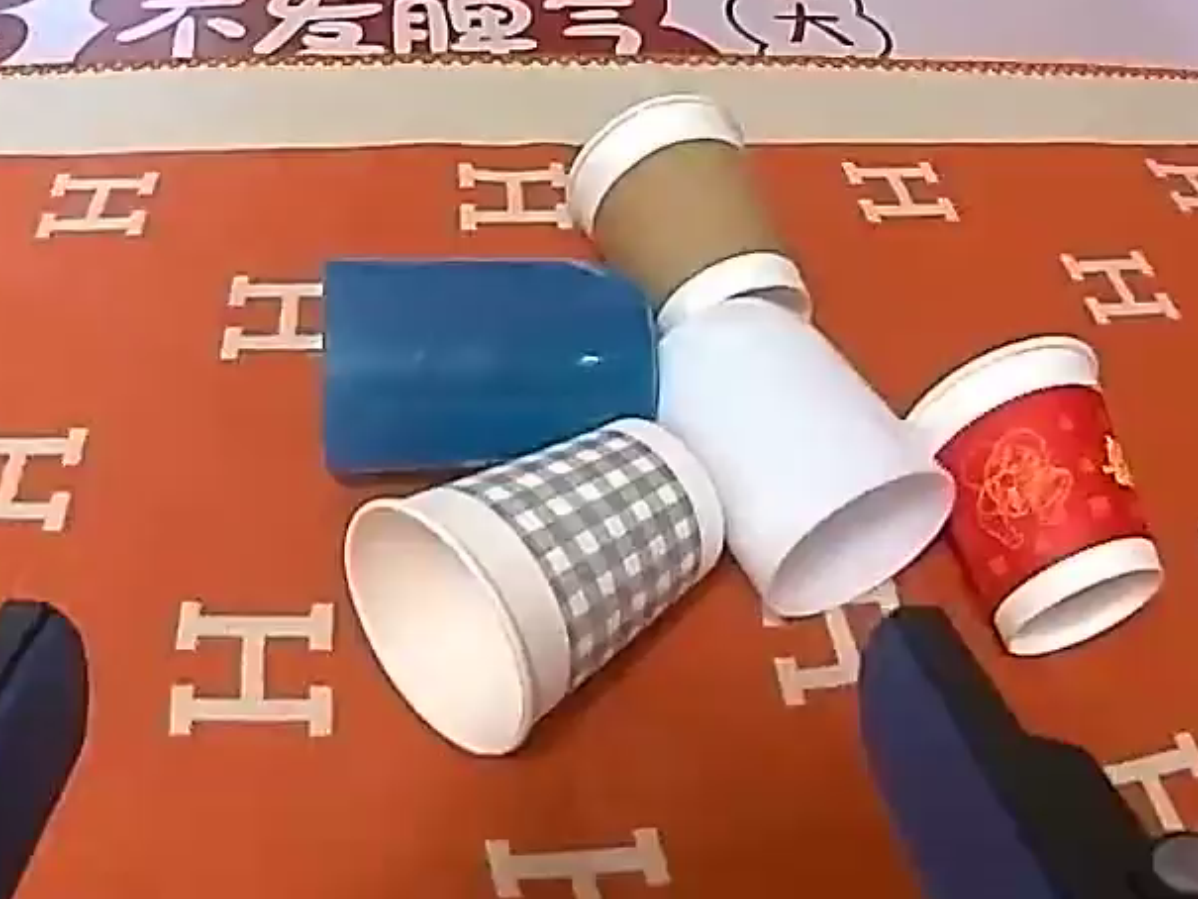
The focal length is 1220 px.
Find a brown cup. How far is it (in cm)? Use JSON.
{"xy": [680, 204], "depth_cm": 41.3}
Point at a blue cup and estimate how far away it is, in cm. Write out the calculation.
Position in the image: (482, 363)
Edge pixels: (323, 369), (654, 369)
Apparent size = 654 - 323 = 331 px
Physical size ~ 10.0 cm
Depth = focal length * physical size / apparent size = 1220 * 10.0 / 331 = 36.9 cm
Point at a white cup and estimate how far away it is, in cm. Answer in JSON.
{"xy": [808, 452], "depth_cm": 33.0}
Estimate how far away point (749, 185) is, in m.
0.424
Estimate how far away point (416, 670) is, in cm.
32.6
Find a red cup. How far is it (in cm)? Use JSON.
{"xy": [1036, 492], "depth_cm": 32.3}
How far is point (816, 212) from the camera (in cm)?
50.7
